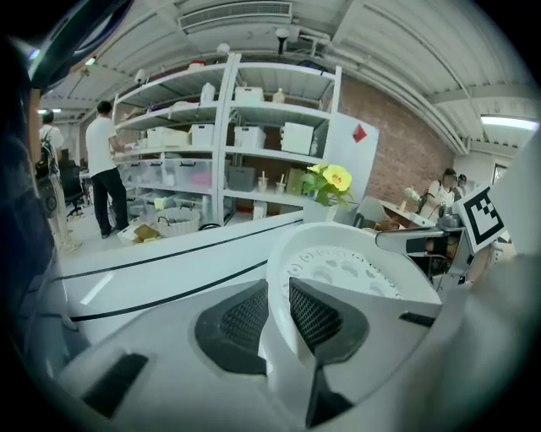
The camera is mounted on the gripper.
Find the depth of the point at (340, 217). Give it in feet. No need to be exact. 4 feet
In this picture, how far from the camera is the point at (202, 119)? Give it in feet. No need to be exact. 4 feet
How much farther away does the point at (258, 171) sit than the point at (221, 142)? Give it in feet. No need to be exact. 2 feet
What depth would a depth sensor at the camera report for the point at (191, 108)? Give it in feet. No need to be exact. 3 feet
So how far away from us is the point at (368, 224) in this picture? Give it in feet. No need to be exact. 4 feet
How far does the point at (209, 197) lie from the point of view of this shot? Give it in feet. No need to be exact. 4 feet
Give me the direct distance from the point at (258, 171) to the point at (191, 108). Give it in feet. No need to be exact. 4 feet
